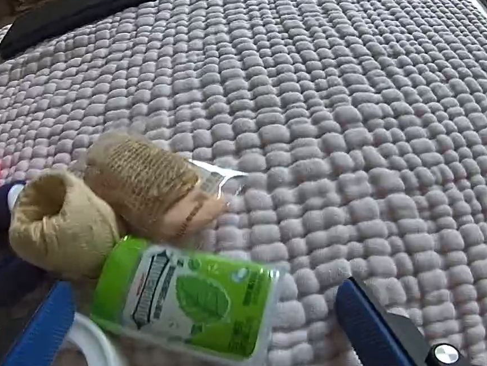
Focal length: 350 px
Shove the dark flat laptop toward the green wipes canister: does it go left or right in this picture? right
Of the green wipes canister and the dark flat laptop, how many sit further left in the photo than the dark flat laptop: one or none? none
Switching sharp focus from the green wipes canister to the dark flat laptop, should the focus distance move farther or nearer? farther
